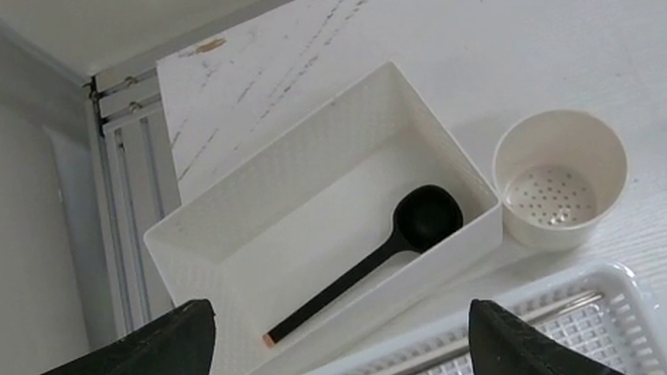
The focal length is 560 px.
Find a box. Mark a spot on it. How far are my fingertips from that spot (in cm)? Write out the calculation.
Where the fingertips would meet: at (336, 311), depth ≈ 14.9 cm
Box: at (289, 221), depth ≈ 44.1 cm
Ahead = object depth - fingertip depth = 44.1 - 14.9 = 29.2 cm
Right of the fingertips ≈ -4.8 cm
Down from the fingertips ≈ -4.0 cm
Straight-line distance = √(ahead² + right² + down²) = √(29.2² + (-4.8)² + (-4.0)²) = 29.9 cm
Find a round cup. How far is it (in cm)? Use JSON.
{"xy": [560, 162], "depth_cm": 39.5}
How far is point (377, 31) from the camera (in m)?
0.47
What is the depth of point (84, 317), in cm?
54.2
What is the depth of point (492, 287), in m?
0.40
